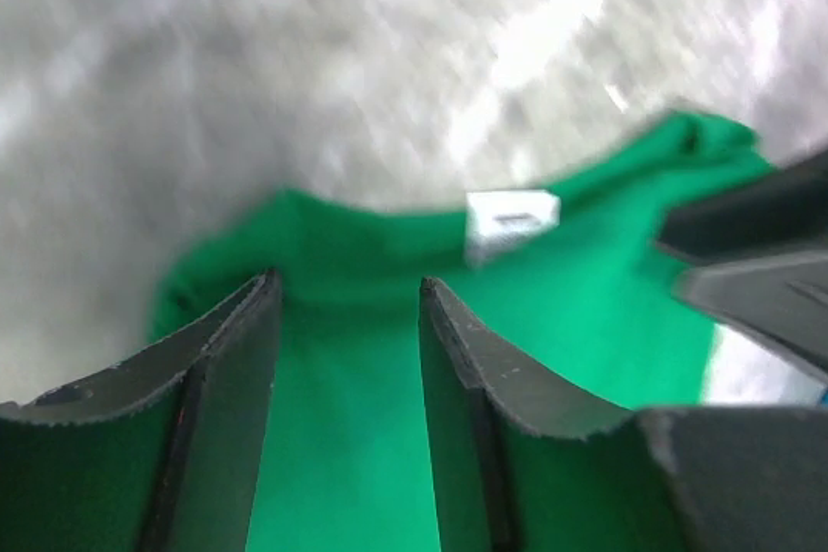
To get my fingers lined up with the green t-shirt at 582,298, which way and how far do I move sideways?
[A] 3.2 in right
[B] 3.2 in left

A

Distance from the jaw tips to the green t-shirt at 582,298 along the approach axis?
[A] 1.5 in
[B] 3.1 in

A

